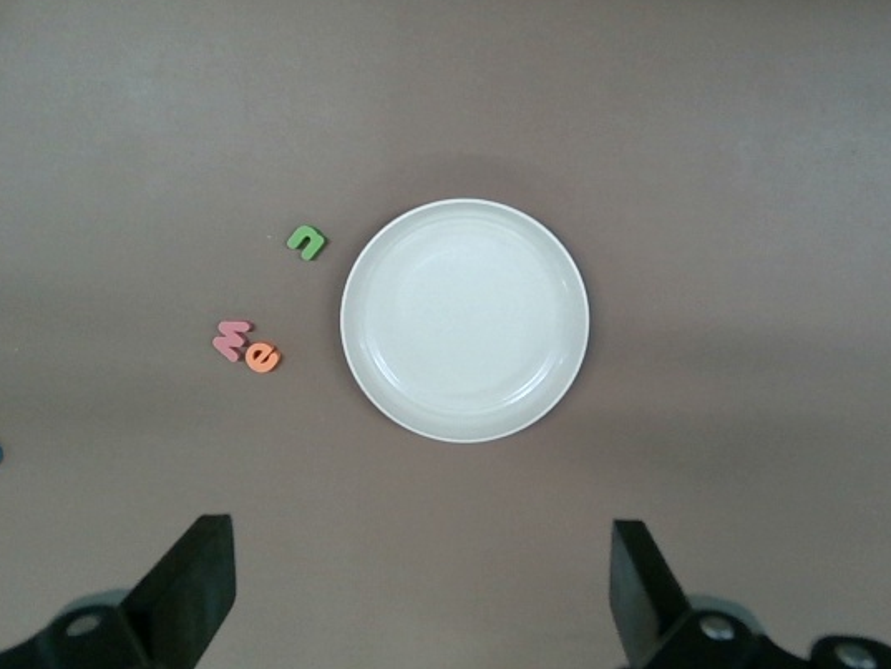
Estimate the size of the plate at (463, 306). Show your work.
Actual span ≈ 19.9 cm
Edges: (340, 321), (588, 321)
Span in pixels = 588 − 340 = 248 px
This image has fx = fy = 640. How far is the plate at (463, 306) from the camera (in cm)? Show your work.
Distance from the camera = focal length × actual span / span in pixels = 640 × 19.9 / 248 = 51.4 cm
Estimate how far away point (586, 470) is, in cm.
55.9
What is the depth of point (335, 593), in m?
0.578
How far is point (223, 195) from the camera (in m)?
0.520
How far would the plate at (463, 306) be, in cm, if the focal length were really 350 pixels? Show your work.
Distance from the camera = focal length × actual span / span in pixels = 350 × 19.9 / 248 = 28.1 cm
